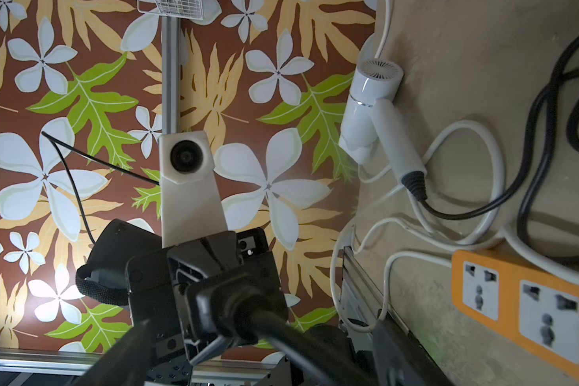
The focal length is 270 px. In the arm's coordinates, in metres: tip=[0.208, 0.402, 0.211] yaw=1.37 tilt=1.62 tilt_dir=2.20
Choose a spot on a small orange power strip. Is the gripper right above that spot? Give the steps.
Small orange power strip: at (557, 304)
Going straight down, the gripper lands: right of the image
Offset right in the image ≈ 0.018 m, after correcting for the viewing angle (in raw pixels, the point is left of the landing spot)
Offset up in the image ≈ 0.061 m
Image right, in the arm's axes = (cos(yaw), sin(yaw)) = (cos(1.37), sin(1.37)) = (0.199, 0.980)
Image up, in the arm's axes = (-sin(yaw), cos(yaw)) = (-0.980, 0.199)
Move = offset right × image right + offset up × image up = 0.018 × (0.199, 0.980) + 0.061 × (-0.980, 0.199) = (-0.056, 0.030) m
Goal = tip + move = (0.208, 0.402) + (-0.056, 0.030) = (0.152, 0.432) m
Distance to move = √((-0.056)² + 0.030²) = 0.064 m
Lined up (within 0.02 m)? 0.064 ≥ 0.02, so no
